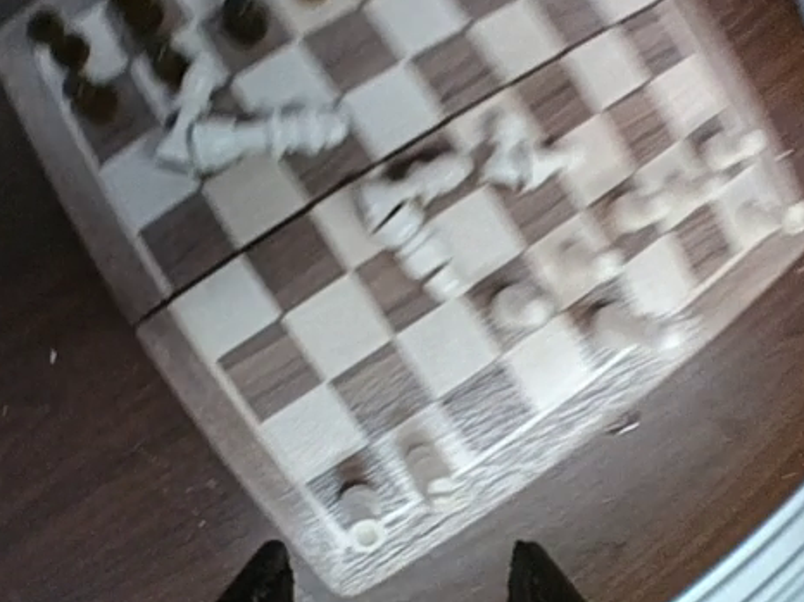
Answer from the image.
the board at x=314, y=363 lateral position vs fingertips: left 33mm
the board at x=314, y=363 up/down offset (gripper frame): down 34mm
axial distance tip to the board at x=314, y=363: 117mm
